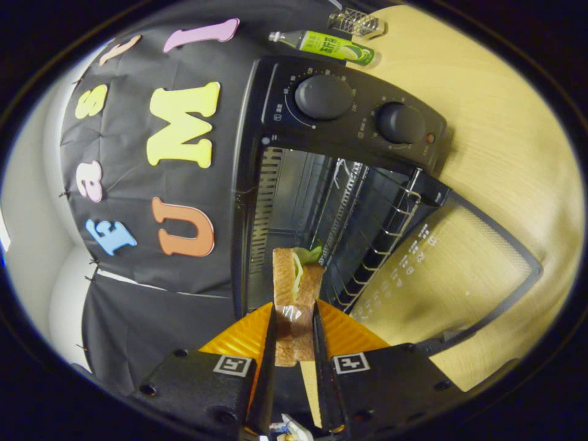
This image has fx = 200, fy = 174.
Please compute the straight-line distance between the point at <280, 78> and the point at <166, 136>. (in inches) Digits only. 25.9
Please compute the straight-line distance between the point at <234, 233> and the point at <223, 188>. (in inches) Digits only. 21.8
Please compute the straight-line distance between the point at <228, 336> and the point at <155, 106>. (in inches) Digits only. 31.4
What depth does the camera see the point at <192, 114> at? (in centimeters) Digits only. 49.9
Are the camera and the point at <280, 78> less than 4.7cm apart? No
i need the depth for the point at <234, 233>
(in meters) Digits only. 0.147
